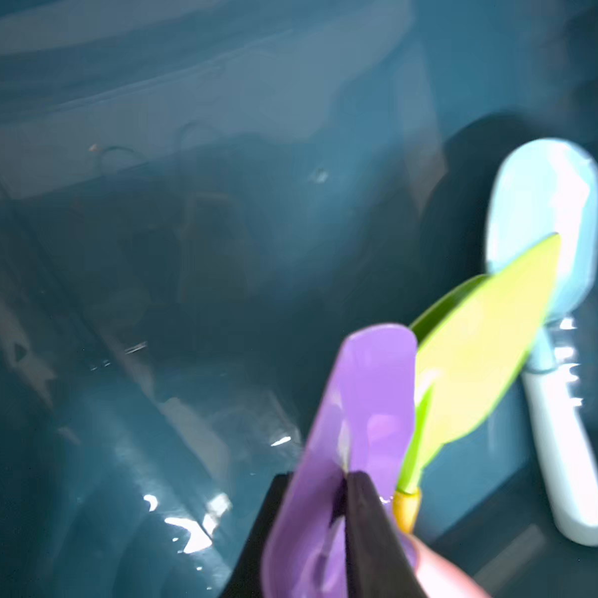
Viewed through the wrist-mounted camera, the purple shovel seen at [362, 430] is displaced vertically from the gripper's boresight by 0.018 metres up.
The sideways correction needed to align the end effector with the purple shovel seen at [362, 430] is 0.011 metres to the right.
